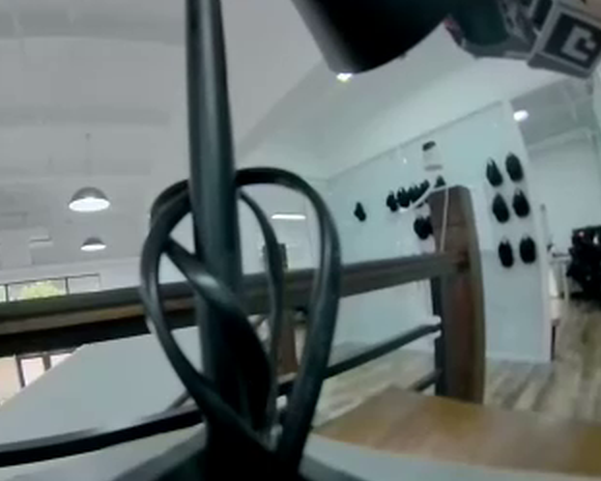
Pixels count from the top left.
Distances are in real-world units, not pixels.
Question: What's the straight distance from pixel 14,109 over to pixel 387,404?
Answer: approx. 452 centimeters

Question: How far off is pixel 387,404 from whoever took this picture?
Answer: approx. 59 centimeters

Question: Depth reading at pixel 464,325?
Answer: approx. 122 centimeters

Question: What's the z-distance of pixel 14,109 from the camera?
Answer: approx. 240 centimeters

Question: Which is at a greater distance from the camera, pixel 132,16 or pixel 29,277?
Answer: pixel 29,277

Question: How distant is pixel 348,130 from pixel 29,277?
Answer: approx. 673 centimeters

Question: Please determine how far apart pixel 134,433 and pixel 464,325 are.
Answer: approx. 130 centimeters

